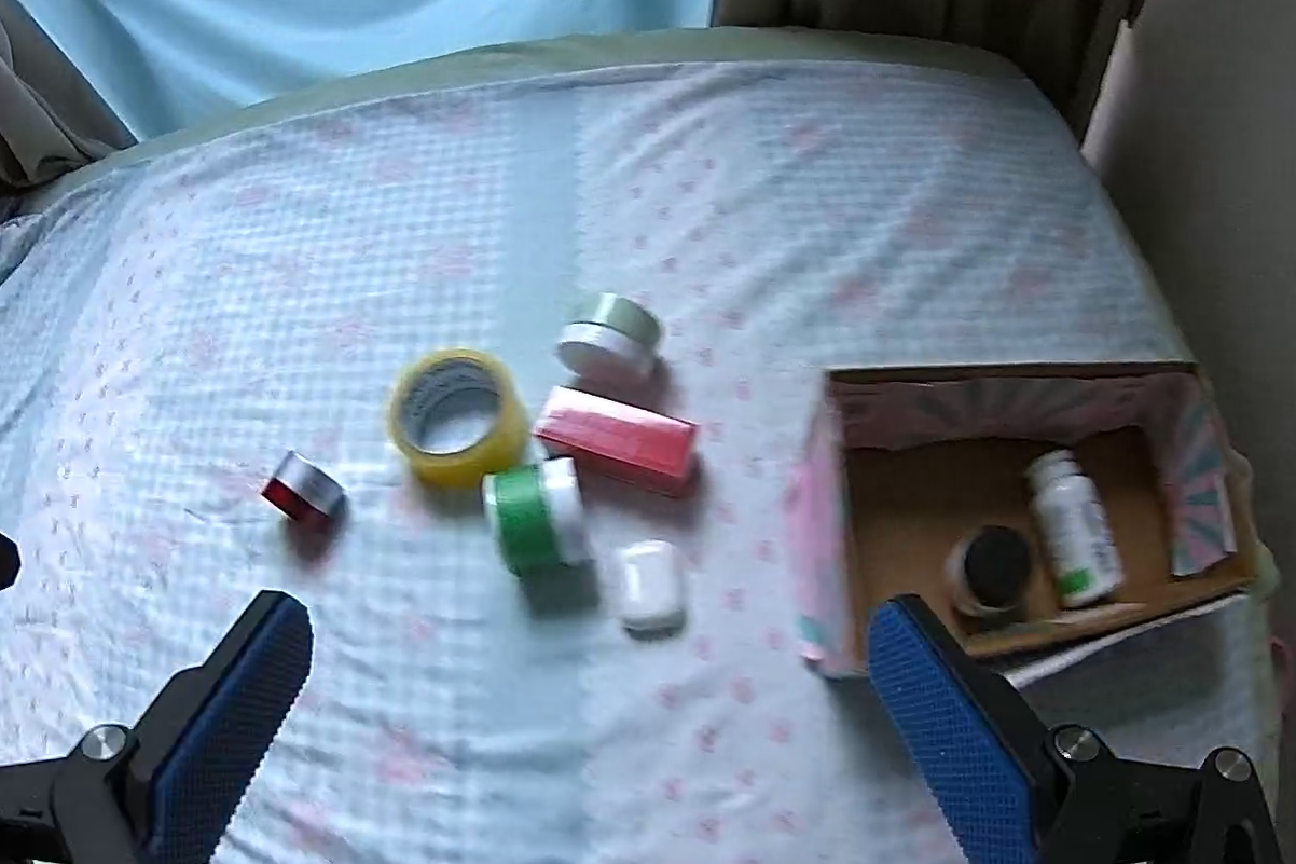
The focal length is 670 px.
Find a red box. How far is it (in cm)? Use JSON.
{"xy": [619, 437], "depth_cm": 46.3}
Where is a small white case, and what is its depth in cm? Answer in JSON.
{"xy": [651, 585], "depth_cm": 44.4}
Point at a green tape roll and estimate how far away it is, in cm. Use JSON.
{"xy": [538, 518], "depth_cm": 42.2}
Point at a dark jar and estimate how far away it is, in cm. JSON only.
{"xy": [996, 568], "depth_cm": 36.4}
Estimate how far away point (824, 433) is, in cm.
37.8
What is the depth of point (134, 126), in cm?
101.5
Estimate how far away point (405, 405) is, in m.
0.510
